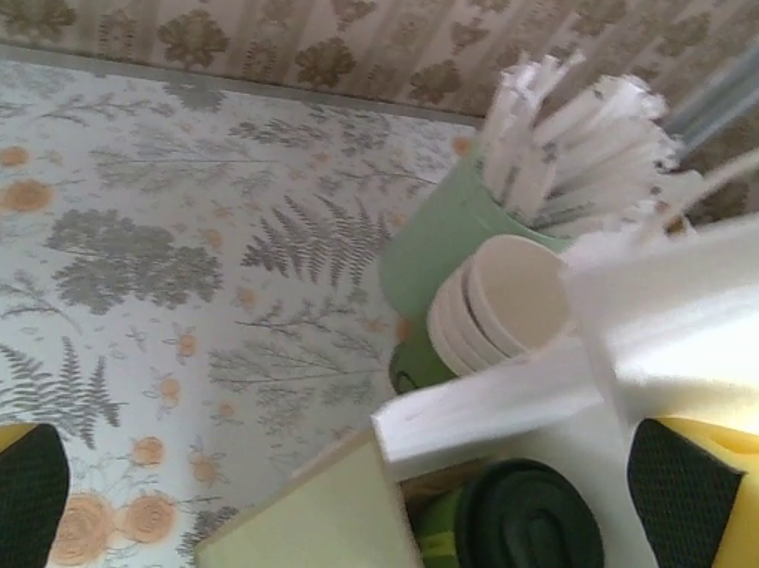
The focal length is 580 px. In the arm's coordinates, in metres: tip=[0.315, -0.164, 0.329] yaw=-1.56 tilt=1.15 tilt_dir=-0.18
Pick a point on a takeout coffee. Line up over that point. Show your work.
Takeout coffee: pixel (523, 530)
Where the gripper would land: below the picture
Error right in the picture ≈ 0.179 m
Error up in the picture ≈ 0.032 m
Picture right, in the arm's axes = (cos(yaw), sin(yaw)) = (cos(-1.56), sin(-1.56)) = (0.011, -1.000)
Picture up, in the arm's axes = (-sin(yaw), cos(yaw)) = (1.000, 0.011)
Move = error right · picture right + error up · picture up = 0.179 · (0.011, -1.000) + 0.032 · (1.000, 0.011) = (0.034, -0.179) m
New position = tip + move = (0.315, -0.164) + (0.034, -0.179) = (0.349, -0.343) m
Length of the move = √(0.034² + (-0.179)²) = 0.182 m
Lined up before moving (within 0.02 m)? 0.182 ≥ 0.02, so no
